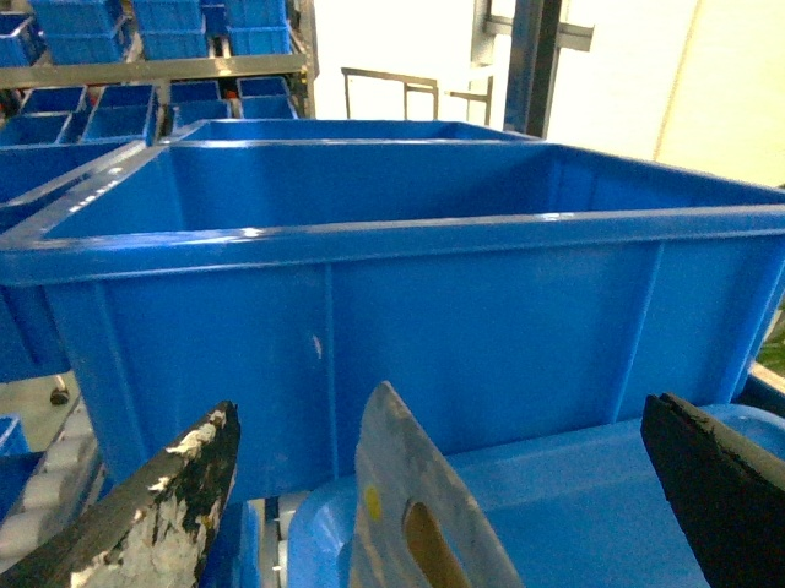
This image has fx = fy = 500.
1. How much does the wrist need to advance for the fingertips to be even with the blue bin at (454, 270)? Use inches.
6.2 inches.
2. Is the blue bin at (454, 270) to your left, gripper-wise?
No.
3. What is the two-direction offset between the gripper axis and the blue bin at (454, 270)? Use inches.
Right: 0.7 inches and down: 1.9 inches.
